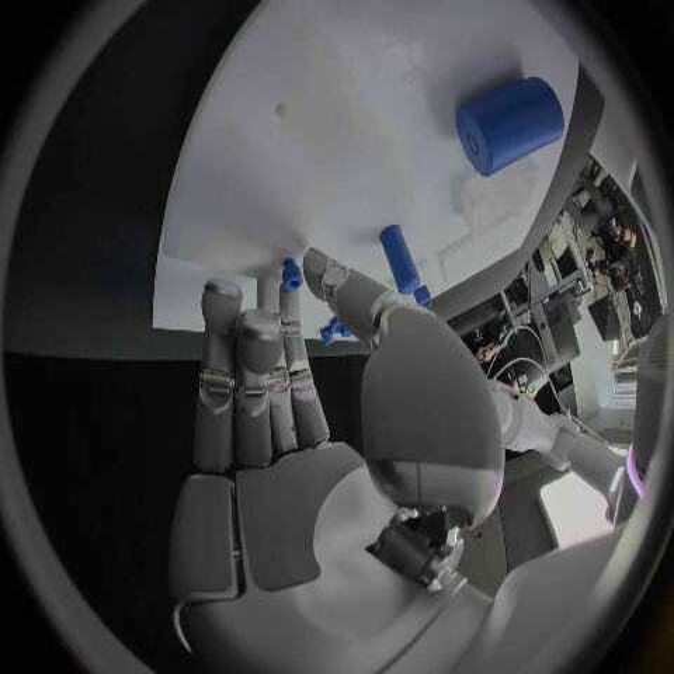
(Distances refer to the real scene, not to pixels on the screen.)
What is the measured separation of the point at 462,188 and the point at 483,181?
0.022 meters

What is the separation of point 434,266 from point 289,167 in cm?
20.9

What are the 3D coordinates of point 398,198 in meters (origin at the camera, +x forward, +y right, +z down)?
(0.109, 0.044, -0.073)

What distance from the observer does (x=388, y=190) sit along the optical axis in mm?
101

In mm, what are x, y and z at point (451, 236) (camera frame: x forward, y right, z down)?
(164, 125, -83)

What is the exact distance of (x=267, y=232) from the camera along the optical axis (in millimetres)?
102

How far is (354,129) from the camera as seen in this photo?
0.065 m

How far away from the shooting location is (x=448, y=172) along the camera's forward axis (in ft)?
0.312

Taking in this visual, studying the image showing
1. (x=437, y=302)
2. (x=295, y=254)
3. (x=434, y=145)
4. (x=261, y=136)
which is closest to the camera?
(x=261, y=136)

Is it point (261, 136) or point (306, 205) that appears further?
point (306, 205)

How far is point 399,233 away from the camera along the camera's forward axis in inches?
4.64

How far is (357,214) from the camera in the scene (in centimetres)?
11.1

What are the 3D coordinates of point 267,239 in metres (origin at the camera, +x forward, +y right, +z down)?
(0.106, -0.039, -0.047)

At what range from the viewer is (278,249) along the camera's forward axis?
0.117m

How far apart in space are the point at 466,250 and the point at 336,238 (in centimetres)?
18.5

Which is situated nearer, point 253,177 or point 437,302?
point 253,177

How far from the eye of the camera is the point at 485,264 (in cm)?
25.9

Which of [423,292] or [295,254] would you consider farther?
[423,292]

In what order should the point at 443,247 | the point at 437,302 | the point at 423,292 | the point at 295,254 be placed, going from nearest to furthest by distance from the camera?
the point at 295,254, the point at 443,247, the point at 423,292, the point at 437,302

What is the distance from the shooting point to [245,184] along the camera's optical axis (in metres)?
0.071

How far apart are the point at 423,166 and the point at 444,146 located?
0.056 feet

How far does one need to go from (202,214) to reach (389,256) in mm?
113

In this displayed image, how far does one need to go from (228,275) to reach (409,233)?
14.8cm
